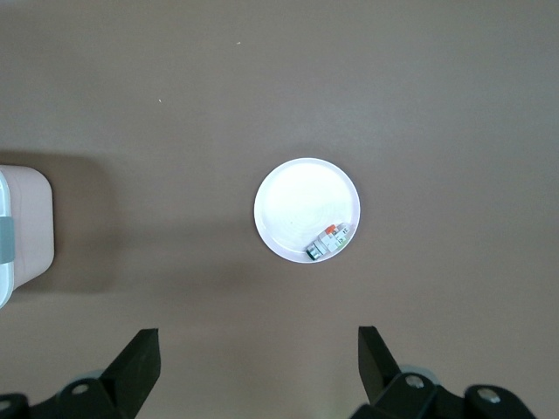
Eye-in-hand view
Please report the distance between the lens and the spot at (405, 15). Approximately 56.4 cm.
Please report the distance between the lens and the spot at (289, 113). Approximately 58.5 cm.
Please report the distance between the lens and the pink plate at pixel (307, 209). Approximately 60.1 cm.
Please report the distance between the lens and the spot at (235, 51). Approximately 57.3 cm.
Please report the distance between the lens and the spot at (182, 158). Approximately 59.5 cm.
